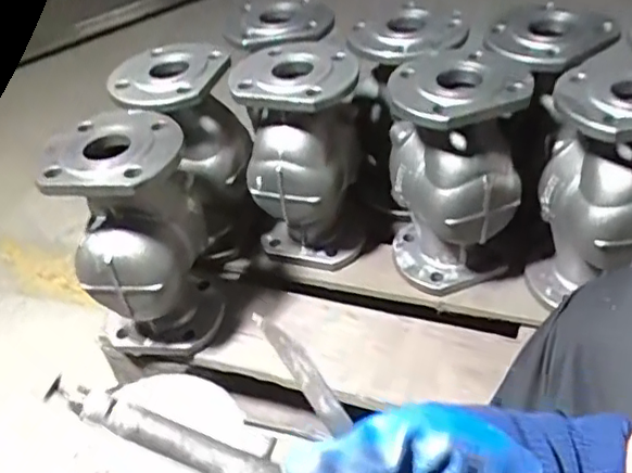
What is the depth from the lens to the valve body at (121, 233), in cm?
74.5
